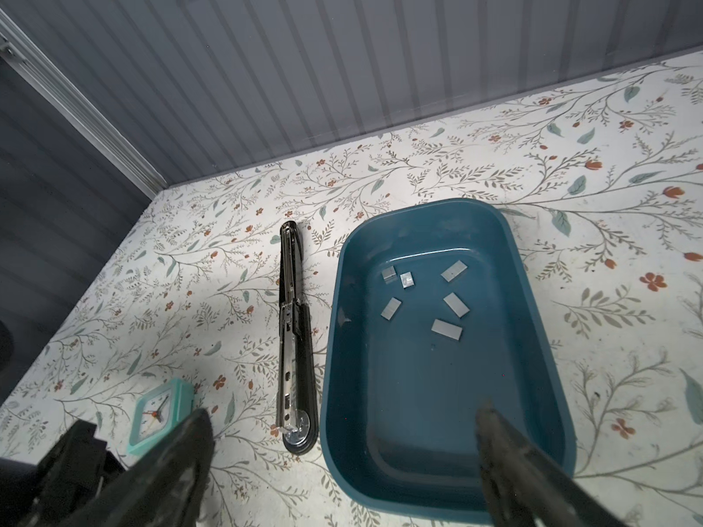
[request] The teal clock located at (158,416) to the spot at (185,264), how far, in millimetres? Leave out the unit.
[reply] 274
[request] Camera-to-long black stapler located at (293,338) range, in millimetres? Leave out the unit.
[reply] 326
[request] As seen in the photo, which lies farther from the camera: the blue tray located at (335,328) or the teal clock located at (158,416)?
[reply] teal clock
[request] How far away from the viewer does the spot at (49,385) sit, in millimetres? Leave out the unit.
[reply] 478
